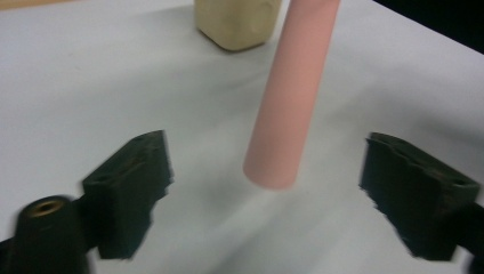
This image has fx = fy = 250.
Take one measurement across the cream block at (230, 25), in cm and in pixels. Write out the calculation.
True size ≈ 9.5 cm
Endpoints: (195, 25), (274, 25)
Size in the image = 274 - 195 = 79 px
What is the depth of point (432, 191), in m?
0.066
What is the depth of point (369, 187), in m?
0.091
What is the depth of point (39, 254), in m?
0.050
